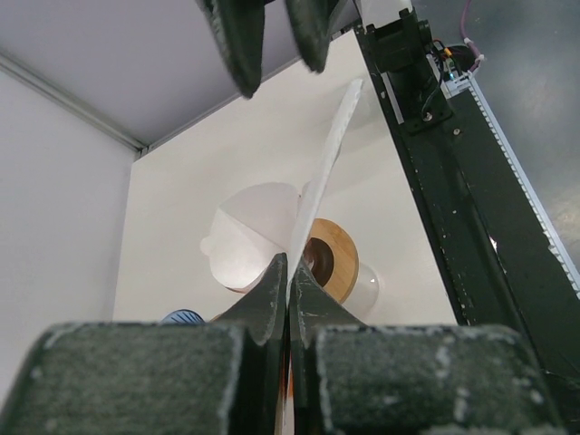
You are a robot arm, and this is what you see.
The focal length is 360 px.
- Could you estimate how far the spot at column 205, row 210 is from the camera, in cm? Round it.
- About 78 cm
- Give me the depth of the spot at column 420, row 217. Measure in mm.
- About 519 mm
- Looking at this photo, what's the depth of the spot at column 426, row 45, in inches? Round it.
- About 20 in
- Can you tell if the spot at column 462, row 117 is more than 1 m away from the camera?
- No
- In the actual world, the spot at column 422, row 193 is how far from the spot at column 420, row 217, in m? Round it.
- About 0.04 m
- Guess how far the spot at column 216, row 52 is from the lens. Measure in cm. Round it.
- About 85 cm
